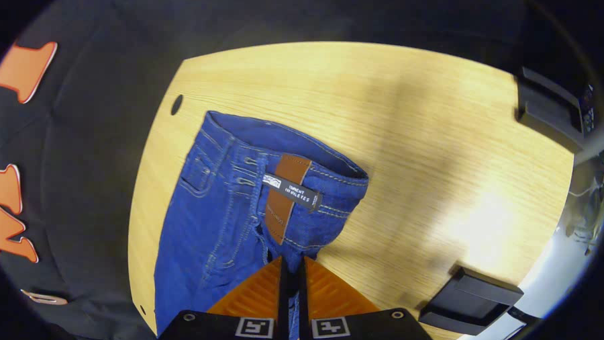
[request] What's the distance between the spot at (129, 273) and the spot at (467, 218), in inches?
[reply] 38.3 inches.
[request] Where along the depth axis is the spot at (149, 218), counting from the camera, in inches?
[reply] 15.8 inches.
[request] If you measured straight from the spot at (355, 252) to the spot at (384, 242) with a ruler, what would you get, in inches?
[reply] 1.0 inches.
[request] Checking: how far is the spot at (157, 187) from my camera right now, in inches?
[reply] 15.3 inches.
